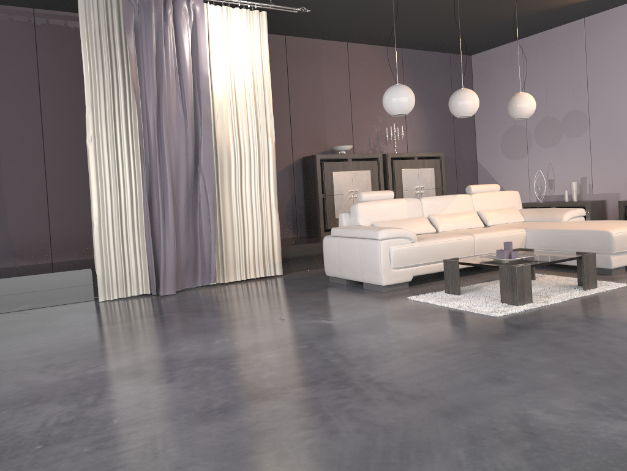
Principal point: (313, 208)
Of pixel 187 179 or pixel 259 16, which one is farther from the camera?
pixel 259 16

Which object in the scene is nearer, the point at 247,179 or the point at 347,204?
the point at 247,179

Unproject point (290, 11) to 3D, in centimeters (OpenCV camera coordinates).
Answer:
(-25, -217, 597)

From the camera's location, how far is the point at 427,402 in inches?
85.2

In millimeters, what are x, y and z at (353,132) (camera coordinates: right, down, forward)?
(576, -1097, 7789)

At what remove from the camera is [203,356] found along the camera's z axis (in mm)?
3014

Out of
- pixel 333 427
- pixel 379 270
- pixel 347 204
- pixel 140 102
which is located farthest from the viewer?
pixel 347 204

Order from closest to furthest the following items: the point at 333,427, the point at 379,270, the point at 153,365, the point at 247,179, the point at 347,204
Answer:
the point at 333,427 → the point at 153,365 → the point at 379,270 → the point at 247,179 → the point at 347,204

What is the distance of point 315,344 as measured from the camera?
10.2 ft

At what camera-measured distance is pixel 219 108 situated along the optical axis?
5541 millimetres

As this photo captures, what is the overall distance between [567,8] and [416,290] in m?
4.55

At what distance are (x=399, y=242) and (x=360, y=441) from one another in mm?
2861

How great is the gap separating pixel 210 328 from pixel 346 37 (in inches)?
202

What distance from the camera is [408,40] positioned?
308 inches

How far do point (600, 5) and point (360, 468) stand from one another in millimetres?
7003

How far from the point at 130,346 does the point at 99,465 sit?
1.55 metres

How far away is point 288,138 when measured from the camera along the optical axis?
725cm

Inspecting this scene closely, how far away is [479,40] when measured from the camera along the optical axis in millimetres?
8097

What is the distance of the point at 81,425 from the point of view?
2149 millimetres

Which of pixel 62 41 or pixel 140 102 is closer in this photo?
pixel 140 102

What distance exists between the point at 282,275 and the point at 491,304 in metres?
2.65

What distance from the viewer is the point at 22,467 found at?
1822 mm

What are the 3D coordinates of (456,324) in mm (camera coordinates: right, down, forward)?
(889, 717, 3373)
